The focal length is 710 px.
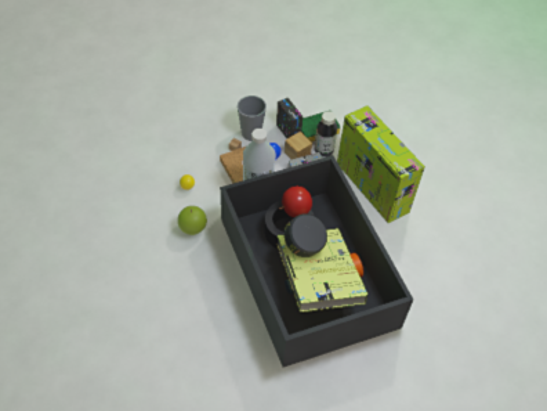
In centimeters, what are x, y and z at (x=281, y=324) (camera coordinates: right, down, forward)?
(1.4, 22.1, 130.4)

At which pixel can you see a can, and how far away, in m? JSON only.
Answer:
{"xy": [305, 235], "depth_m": 1.419}

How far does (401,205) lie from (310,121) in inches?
13.03

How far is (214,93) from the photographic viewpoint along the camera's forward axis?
182.8cm

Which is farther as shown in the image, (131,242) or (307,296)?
(131,242)

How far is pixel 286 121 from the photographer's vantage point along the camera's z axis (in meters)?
1.698

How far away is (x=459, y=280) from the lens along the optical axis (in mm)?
1516

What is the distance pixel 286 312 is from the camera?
1452 millimetres

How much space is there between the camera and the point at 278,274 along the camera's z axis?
4.938 ft

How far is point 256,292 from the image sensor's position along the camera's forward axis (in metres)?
1.429

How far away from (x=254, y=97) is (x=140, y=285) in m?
0.531

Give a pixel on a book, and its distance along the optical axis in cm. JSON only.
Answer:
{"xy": [323, 276], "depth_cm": 140.4}

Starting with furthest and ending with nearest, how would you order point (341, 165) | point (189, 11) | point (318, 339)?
point (189, 11), point (341, 165), point (318, 339)

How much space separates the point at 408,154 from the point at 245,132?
40.9 cm

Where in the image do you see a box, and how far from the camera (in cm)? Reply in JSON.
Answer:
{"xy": [379, 163], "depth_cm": 152.5}

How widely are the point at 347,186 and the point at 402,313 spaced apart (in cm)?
29.5

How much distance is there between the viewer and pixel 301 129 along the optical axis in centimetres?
171.2

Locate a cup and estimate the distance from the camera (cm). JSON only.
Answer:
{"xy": [250, 115], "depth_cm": 173.4}

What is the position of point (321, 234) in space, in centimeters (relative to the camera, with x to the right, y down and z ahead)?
(9.6, 5.9, 143.4)

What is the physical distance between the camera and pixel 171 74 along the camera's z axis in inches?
73.48

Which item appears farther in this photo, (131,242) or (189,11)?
(189,11)
